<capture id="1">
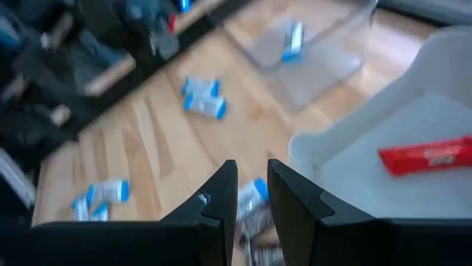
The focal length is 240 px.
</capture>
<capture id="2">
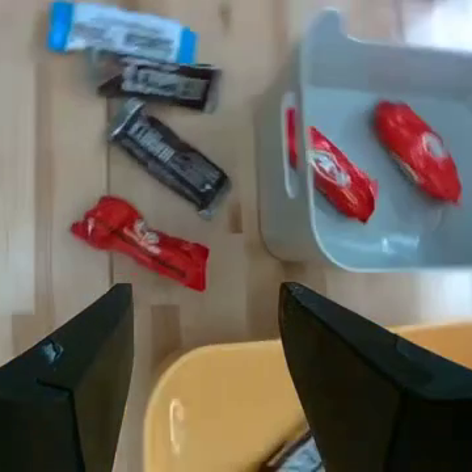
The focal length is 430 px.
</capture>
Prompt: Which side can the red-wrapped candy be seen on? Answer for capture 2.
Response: left

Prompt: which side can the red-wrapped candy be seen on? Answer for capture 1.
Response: right

